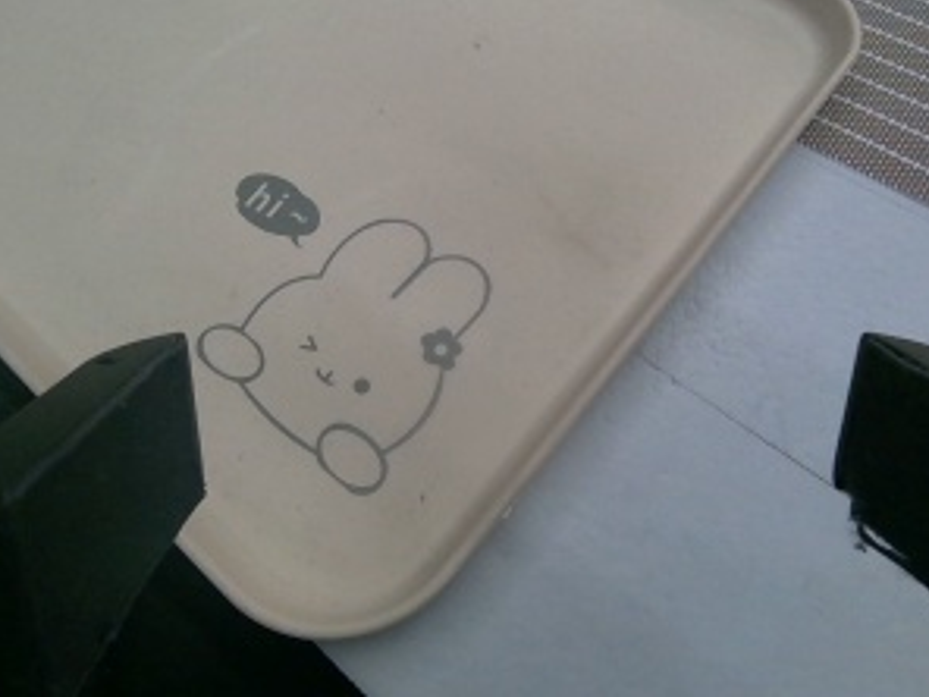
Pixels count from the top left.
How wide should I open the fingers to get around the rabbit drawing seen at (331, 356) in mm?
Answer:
67 millimetres.
